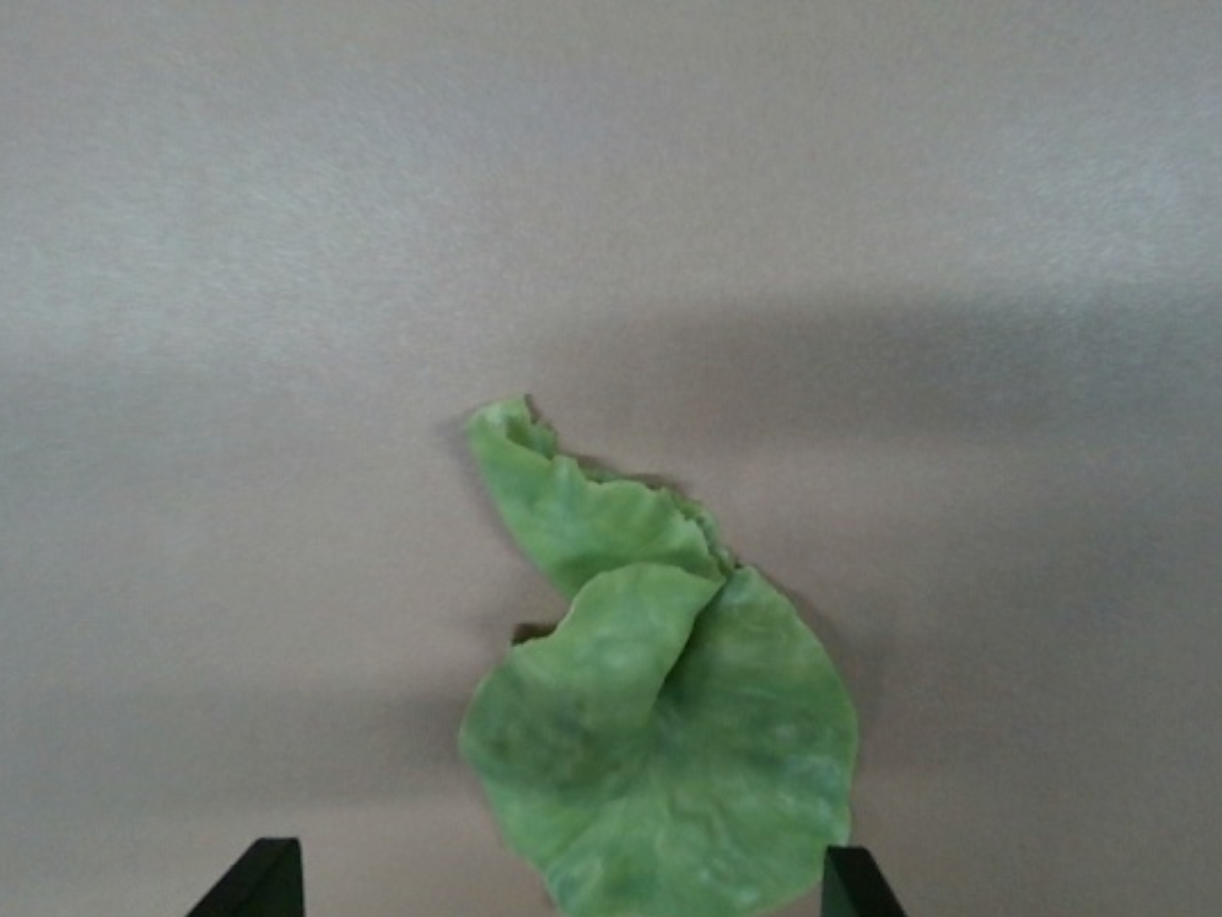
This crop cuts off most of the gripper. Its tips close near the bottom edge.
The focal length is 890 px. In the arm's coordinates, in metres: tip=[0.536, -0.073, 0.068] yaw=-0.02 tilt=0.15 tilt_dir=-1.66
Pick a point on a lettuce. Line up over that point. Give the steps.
Lettuce: at (661, 749)
Where the gripper would land: (579, 756)
Gap right in the picture: about 0.020 m
Gap up in the picture: about -0.005 m
Picture right, in the arm's axes = (cos(yaw), sin(yaw)) = (cos(-0.02), sin(-0.02)) = (1.000, -0.020)
Picture up, in the arm's axes = (-sin(yaw), cos(yaw)) = (0.020, 1.000)
Move = gap right * picture right + gap up * picture up = 0.020 * (1.000, -0.020) + (-0.005) * (0.020, 1.000) = (0.020, -0.005) m
Target = tip + move = (0.536, -0.073) + (0.020, -0.005) = (0.556, -0.078) m
Distance to move = sqrt(0.020^2 + (-0.005)^2) = 0.021 m
Lined up already (within 0.02 m)? 0.021 >= 0.02, so no
